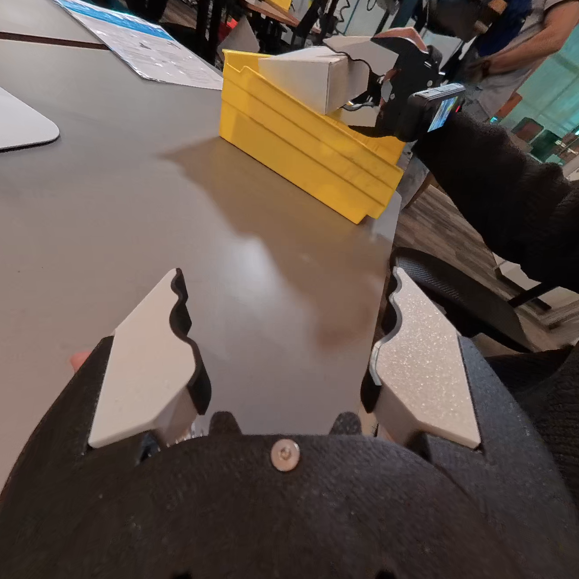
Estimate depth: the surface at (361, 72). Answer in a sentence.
The distance between the lens and the surface at (361, 72) is 35.3 cm.
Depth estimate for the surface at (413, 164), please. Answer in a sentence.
The distance from the camera to the surface at (413, 164) comes out to 182.9 cm.
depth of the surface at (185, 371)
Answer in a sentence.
The range from the camera to the surface at (185, 371) is 7.2 cm.
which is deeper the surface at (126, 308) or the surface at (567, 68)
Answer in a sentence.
Of the surface at (126, 308) and the surface at (567, 68), the one farther from the camera is the surface at (567, 68).
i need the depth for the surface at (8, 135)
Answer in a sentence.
Along the camera's viewing axis, the surface at (8, 135) is 22.0 cm out.
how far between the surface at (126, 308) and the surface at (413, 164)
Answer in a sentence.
Measured point to point, the surface at (126, 308) and the surface at (413, 164) are 218.1 cm apart.
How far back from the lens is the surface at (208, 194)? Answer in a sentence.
Looking through the camera, the surface at (208, 194) is about 29.2 cm away.
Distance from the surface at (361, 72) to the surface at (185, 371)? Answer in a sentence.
Going straight from the surface at (185, 371) to the surface at (361, 72) covers 46.1 cm.
